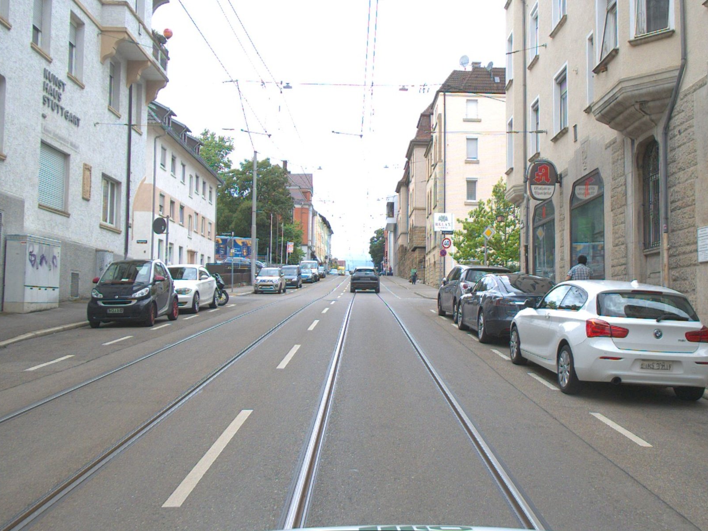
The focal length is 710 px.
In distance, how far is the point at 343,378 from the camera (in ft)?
31.8

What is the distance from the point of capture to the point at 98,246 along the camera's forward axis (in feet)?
79.3

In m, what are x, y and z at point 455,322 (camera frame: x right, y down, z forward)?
(2.88, 1.54, 20.07)

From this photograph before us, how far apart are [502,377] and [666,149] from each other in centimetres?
804

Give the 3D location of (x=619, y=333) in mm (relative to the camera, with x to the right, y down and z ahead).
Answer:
(3152, 771, 8374)

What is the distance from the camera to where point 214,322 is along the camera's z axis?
60.0 ft

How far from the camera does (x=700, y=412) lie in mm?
8105

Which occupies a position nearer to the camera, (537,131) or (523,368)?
(523,368)

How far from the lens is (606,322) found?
869cm

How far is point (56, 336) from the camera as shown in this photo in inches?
598

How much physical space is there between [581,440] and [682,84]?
9.65 m

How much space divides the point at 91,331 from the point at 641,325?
40.1 ft

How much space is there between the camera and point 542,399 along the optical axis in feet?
27.5

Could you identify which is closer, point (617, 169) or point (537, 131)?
point (617, 169)

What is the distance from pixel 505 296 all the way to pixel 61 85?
47.5ft

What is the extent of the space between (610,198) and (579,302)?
8.36 m

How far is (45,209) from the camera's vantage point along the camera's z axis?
790 inches

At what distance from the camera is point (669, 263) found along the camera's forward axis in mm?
14042

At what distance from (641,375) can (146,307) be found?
11862 mm

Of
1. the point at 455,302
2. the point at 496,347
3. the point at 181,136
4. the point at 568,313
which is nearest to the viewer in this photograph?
the point at 568,313

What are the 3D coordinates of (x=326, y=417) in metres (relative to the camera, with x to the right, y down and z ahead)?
(-0.28, 1.48, 7.30)

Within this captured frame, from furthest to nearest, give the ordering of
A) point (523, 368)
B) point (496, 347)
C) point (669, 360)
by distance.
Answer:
point (496, 347)
point (523, 368)
point (669, 360)

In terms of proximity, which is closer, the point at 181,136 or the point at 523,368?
the point at 523,368
